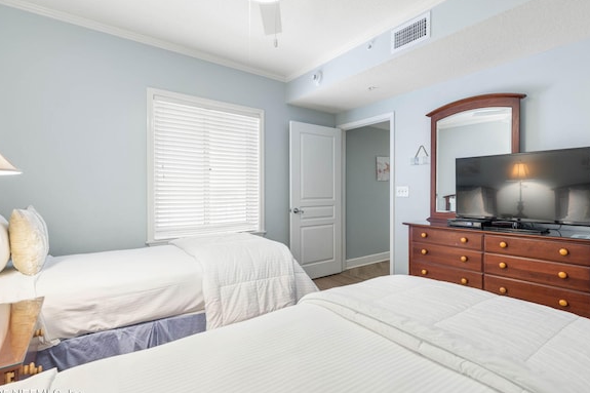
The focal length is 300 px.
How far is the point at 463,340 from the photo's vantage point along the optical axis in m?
0.90

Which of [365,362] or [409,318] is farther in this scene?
[409,318]

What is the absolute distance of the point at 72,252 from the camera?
2.69m

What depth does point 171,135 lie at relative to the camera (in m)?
3.20

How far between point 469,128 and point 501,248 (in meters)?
1.23

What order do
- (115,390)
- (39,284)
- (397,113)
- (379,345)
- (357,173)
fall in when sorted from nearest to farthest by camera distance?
(115,390), (379,345), (39,284), (397,113), (357,173)

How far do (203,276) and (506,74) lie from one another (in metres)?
3.08

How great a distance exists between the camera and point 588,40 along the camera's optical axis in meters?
2.20

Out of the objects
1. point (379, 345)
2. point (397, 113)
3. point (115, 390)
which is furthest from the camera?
point (397, 113)

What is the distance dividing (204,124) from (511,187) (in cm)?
305

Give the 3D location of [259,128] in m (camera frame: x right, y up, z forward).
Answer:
(-0.45, 0.86, 3.78)

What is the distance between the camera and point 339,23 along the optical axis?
2607 mm

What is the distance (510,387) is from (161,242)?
10.0ft

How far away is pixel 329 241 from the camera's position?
14.1ft

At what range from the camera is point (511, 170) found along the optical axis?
2.40m

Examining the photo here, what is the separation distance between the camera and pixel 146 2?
240cm

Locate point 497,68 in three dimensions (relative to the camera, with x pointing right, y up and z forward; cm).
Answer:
(186, 118, 272)

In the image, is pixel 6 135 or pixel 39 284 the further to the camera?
pixel 6 135

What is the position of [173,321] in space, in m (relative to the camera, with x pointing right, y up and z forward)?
(-0.80, -0.83, 2.01)

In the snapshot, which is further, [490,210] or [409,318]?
[490,210]

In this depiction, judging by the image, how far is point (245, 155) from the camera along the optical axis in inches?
146

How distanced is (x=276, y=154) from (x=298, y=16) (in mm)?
1727

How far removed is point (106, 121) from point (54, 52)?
2.14 ft
